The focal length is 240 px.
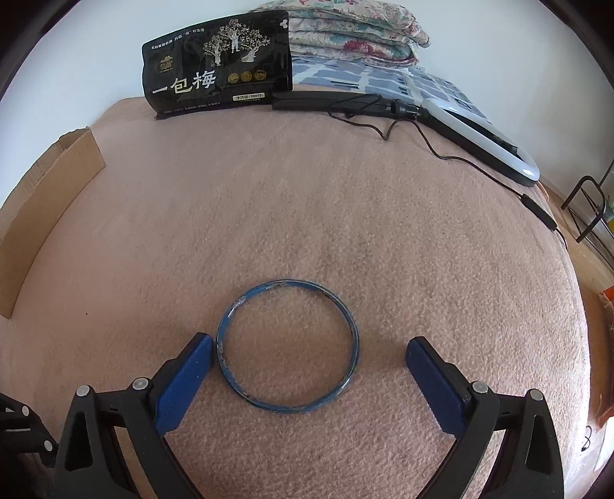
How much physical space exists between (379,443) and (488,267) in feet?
0.48

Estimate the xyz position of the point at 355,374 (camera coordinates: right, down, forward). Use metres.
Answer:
(0.023, 0.052, 0.105)

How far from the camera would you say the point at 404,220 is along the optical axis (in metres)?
0.16

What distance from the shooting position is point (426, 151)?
0.23m

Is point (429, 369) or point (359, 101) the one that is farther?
point (359, 101)

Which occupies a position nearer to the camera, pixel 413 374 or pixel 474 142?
pixel 413 374

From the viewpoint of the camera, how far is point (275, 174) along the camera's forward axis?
183 millimetres

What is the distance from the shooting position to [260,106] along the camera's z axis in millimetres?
276

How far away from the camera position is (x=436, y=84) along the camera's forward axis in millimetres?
672

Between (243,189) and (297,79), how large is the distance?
1.468ft

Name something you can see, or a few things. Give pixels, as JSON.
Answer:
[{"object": "bangle", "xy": [288, 346]}]

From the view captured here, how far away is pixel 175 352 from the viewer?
10.5cm

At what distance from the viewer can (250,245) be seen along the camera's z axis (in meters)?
0.14

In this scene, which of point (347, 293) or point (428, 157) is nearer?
point (347, 293)

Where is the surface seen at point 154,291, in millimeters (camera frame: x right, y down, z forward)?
(-95, 15, 123)

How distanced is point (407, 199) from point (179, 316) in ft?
0.60

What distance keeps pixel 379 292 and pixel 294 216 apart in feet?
0.25

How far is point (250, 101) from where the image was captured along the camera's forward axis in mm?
274
